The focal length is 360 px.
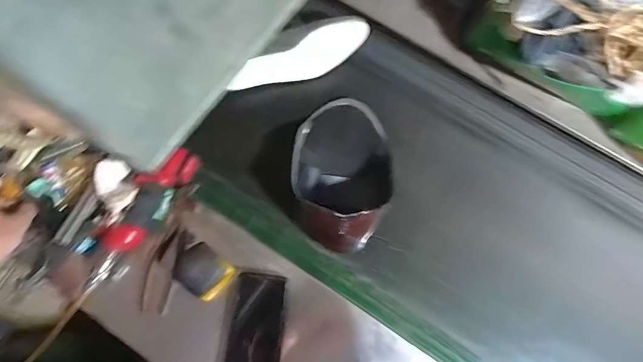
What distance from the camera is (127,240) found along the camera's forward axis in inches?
21.66

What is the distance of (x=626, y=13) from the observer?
1.794 feet

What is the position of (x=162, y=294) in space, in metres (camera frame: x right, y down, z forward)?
(-0.243, 0.173, 0.549)

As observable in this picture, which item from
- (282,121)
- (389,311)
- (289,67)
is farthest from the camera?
(282,121)

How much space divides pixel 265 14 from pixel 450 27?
0.613 meters

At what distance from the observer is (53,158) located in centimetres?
63.8

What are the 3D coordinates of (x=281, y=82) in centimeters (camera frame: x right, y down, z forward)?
(-8.0, -20.0, 72.9)

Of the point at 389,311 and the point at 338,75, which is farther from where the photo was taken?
the point at 338,75

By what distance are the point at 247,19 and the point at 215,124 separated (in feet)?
1.839

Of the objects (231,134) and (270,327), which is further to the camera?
(231,134)

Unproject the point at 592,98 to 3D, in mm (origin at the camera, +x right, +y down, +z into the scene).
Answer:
(472, -144, 627)

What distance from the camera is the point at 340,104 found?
0.678 meters

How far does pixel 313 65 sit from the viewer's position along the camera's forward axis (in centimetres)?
71.5

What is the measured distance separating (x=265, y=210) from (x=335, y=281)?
174 mm

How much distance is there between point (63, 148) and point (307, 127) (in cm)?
44.2

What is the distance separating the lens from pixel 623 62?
58.5cm

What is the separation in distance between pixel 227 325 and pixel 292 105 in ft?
1.495

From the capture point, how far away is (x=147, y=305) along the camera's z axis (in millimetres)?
541

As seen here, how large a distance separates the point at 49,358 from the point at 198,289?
47.5 centimetres

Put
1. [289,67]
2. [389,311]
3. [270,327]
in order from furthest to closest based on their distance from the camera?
[289,67] → [389,311] → [270,327]

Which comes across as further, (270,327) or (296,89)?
(296,89)

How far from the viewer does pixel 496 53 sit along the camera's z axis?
0.663 m

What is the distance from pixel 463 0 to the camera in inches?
27.04
